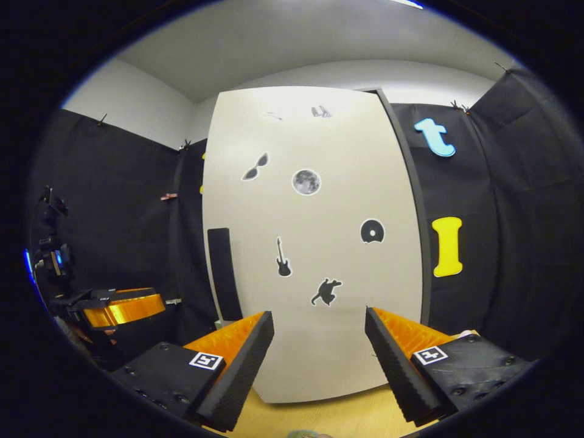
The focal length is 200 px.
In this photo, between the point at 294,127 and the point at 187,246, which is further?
the point at 187,246

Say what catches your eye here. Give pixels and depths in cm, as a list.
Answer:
- door (311, 255): 27.9 cm

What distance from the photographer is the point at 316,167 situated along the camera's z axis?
298mm

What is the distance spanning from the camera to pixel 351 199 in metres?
0.287

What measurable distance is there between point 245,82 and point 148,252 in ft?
5.041

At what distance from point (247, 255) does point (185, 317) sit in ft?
3.070

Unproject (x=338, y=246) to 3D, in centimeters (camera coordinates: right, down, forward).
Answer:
(6.8, 4.5, 27.8)

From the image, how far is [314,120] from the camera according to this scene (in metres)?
0.312

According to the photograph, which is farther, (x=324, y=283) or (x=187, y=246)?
(x=187, y=246)

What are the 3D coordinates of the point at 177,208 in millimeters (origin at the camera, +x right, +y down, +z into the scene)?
(-623, -68, 925)

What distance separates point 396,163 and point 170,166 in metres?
1.134

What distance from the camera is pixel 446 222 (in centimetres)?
63.6

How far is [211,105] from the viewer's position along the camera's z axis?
1.180 m

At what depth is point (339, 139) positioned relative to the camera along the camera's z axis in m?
0.303

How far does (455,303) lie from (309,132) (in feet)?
3.165

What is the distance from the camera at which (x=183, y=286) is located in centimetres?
85.7

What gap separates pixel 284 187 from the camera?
29.5 centimetres

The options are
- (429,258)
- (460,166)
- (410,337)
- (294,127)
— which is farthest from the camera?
(460,166)
